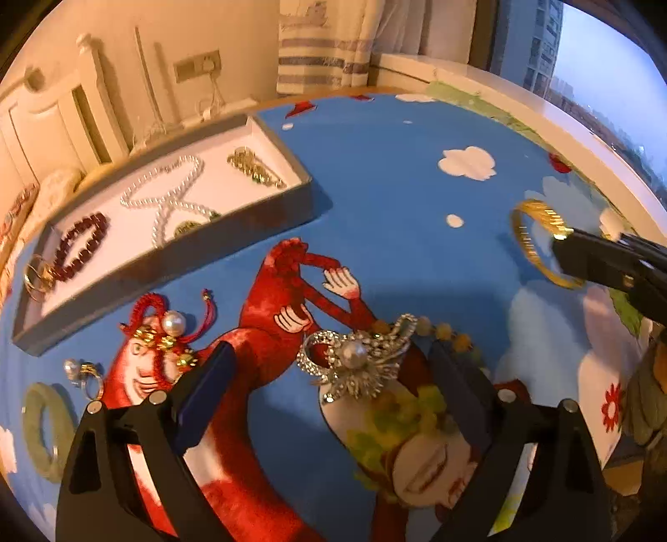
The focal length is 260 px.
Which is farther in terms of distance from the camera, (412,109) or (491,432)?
(412,109)

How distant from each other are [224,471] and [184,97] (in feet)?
3.55

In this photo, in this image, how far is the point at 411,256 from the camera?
154 mm

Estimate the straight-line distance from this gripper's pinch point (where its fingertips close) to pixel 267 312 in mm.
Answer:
37

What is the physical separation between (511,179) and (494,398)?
0.818ft

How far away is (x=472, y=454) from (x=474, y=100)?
0.47 metres

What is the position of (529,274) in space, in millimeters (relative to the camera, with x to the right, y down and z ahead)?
(141, 0, 145)

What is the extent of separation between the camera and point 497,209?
183mm

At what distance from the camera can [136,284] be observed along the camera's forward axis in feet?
0.42

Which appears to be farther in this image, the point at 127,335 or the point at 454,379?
the point at 127,335

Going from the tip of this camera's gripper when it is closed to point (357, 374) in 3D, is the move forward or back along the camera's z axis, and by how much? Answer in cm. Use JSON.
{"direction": "back", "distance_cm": 3.0}

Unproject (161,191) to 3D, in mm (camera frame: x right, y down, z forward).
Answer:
(-163, -79, 197)

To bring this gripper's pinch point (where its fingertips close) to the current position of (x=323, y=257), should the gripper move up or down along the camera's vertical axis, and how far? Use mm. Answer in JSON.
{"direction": "up", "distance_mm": 45}

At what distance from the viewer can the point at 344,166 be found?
0.687 feet

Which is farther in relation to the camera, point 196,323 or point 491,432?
point 196,323

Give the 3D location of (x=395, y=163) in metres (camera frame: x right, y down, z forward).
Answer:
(0.058, -0.102, 0.215)

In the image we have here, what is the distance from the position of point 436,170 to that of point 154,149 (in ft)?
0.95

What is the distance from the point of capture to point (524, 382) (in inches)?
4.11

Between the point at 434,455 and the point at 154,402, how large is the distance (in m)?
0.12

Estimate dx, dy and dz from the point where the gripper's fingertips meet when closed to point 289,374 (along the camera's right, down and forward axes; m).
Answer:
(-0.020, 0.013, -0.016)

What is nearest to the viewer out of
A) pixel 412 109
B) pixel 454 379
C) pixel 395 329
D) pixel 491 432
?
pixel 491 432

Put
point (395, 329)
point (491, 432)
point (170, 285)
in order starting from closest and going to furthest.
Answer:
point (491, 432) < point (395, 329) < point (170, 285)

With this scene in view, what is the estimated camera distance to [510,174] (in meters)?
0.22

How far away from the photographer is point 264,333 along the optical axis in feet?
0.41

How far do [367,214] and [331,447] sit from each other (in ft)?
0.48

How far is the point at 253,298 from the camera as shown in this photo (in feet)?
0.45

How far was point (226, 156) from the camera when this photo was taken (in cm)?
22.4
